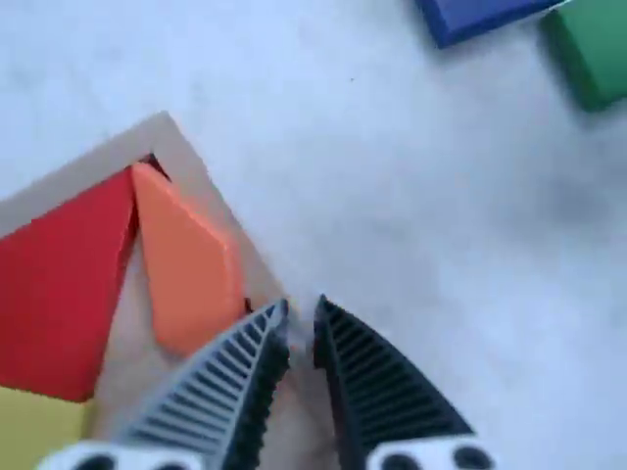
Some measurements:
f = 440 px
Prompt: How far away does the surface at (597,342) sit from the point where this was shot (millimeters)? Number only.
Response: 137

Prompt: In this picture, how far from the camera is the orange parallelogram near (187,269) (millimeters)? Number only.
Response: 126

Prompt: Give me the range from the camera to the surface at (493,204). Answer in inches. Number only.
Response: 5.5

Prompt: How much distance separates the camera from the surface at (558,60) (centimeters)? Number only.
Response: 14.4

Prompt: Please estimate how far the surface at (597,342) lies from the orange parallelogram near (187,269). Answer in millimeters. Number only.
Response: 126

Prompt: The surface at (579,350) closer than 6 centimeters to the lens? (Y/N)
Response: N

